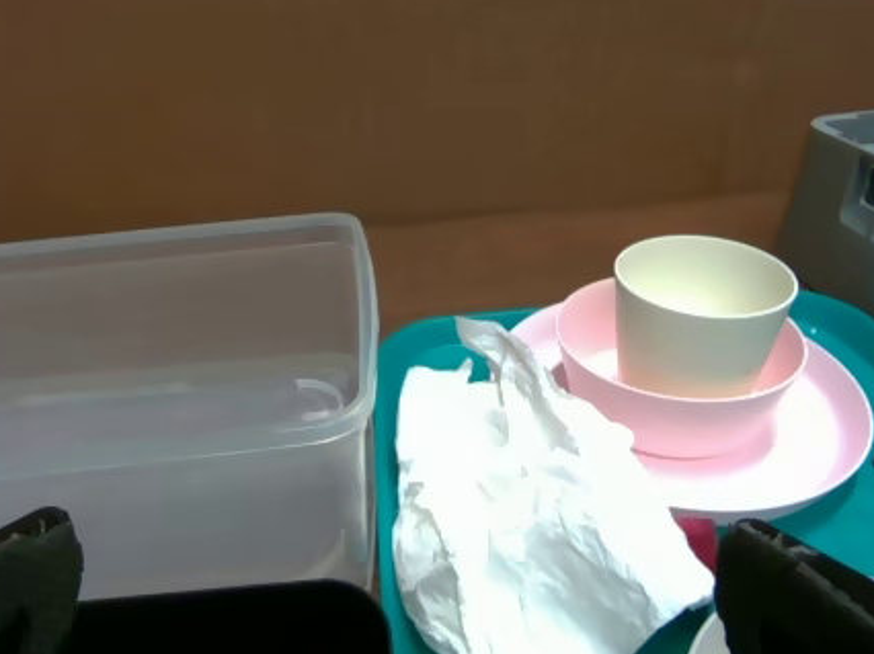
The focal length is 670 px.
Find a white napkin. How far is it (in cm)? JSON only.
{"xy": [548, 566], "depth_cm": 24.1}
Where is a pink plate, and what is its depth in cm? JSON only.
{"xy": [753, 482], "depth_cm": 30.5}
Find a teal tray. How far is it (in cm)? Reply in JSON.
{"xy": [862, 523], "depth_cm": 28.9}
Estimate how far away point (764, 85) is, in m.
0.585
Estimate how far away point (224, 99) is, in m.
0.573
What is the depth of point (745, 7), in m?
0.550
